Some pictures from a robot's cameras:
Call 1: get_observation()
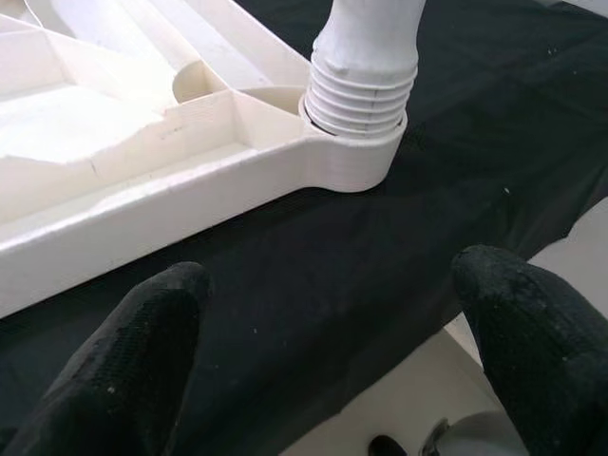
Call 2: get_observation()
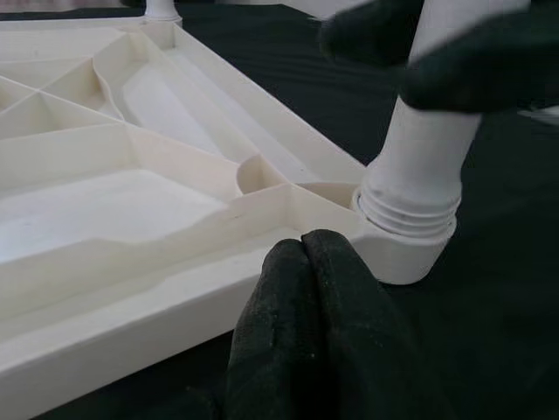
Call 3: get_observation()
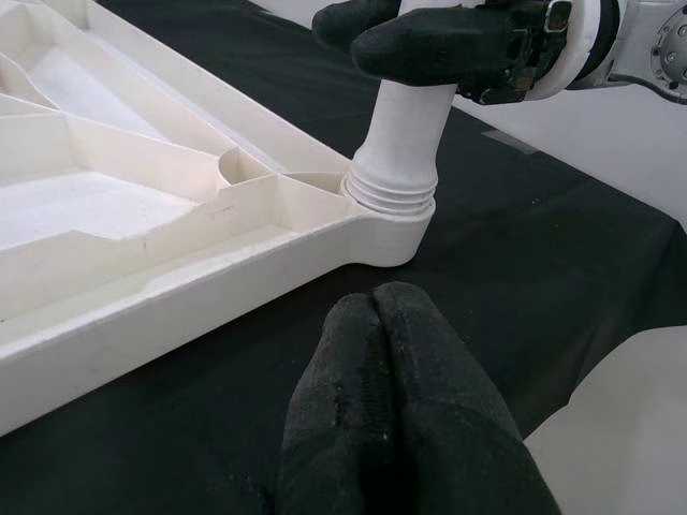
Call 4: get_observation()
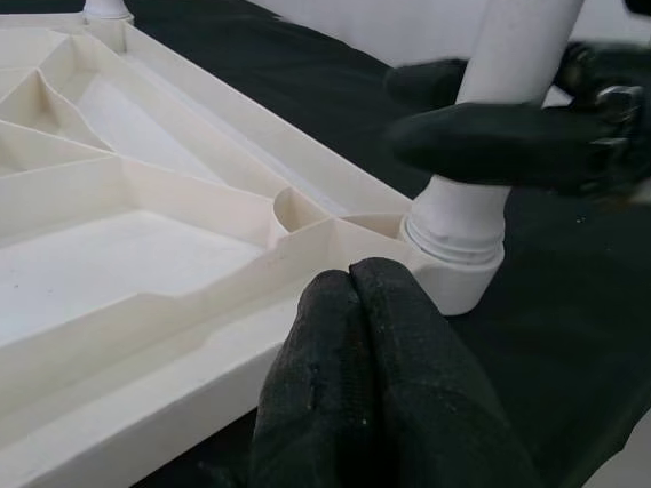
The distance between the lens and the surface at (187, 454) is 15 cm.
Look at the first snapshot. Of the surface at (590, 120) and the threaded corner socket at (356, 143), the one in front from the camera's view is the threaded corner socket at (356, 143).
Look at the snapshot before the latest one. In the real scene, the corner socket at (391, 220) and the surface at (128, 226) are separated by 13 cm, point to point.
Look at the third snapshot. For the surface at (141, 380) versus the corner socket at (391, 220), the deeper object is the corner socket at (391, 220).
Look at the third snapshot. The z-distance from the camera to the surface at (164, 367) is 16 cm.
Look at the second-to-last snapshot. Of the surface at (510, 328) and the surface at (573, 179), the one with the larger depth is the surface at (573, 179).
